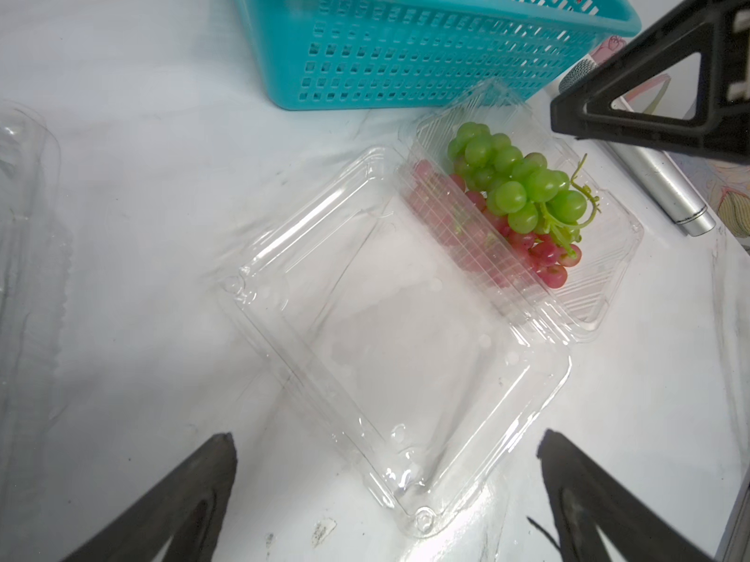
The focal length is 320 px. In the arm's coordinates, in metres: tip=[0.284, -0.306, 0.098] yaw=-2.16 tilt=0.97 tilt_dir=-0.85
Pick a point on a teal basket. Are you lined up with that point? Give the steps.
Teal basket: pixel (341, 53)
Spot straight below the gripper: (333, 446)
Gap right in the image ≈ -0.024 m (measured in the arm's xy plane; from this camera angle, the point appears right of the landing spot)
Gap up in the image ≈ 0.204 m
Image right, in the arm's axes = (cos(yaw), sin(yaw)) = (cos(-2.16), sin(-2.16)) = (-0.556, -0.831)
Image up, in the arm's axes = (-sin(yaw), cos(yaw)) = (0.831, -0.556)
Move = gap right × image right + gap up × image up = -0.024 × (-0.556, -0.831) + 0.204 × (0.831, -0.556) = (0.183, -0.093) m
Goal = tip + move = (0.284, -0.306) + (0.183, -0.093) = (0.467, -0.399) m
Distance to move = √(0.183² + (-0.093)²) = 0.205 m
Lined up (within 0.02 m)? 0.205 ≥ 0.02, so no
